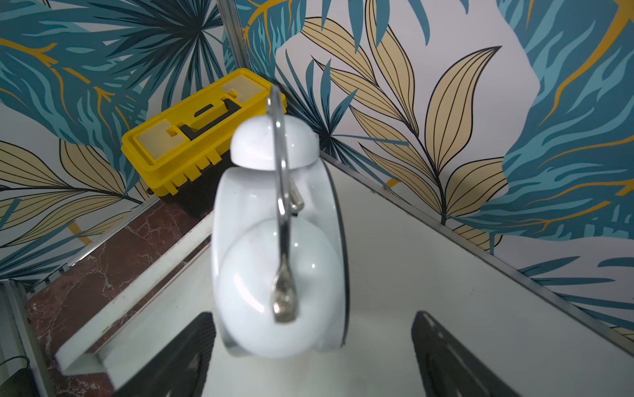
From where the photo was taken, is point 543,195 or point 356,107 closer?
point 543,195

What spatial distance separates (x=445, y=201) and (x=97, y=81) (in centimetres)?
77.3

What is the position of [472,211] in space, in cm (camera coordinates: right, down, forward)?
(34.2, 3.2, 47.3)

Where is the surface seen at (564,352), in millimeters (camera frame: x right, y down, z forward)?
(142, 82, 125)

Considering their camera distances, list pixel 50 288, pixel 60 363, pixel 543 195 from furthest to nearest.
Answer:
pixel 50 288
pixel 543 195
pixel 60 363

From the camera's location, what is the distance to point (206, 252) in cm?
16.5

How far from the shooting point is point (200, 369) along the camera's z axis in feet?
0.28

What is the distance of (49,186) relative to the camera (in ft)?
1.55

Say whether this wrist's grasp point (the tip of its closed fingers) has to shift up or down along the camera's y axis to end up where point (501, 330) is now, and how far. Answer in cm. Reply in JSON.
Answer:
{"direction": "down", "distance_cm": 2.4}

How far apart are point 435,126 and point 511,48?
142 millimetres

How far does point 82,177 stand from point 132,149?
182mm

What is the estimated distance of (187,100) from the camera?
1.716 feet

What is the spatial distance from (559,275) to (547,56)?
391 mm

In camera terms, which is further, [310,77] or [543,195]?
[310,77]

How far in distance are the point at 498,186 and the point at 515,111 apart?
0.436ft

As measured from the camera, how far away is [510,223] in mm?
433

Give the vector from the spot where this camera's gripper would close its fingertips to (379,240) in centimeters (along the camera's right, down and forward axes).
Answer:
(4.9, -2.0, 6.8)

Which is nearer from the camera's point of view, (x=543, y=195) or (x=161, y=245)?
(x=543, y=195)

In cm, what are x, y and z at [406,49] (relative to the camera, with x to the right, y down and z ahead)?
(15.7, -22.5, 36.8)

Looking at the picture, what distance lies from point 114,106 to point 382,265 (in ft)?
2.07

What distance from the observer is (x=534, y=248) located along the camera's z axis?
17.01 inches

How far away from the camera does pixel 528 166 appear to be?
35.6cm

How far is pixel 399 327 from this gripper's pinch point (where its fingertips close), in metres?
0.07

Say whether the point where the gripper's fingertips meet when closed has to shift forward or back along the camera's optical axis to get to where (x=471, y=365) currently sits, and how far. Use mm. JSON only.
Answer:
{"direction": "back", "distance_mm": 30}

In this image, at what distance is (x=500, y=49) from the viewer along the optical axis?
295 mm

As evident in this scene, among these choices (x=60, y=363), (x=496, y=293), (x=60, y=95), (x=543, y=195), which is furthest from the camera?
(x=60, y=95)

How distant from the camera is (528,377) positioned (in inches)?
4.72
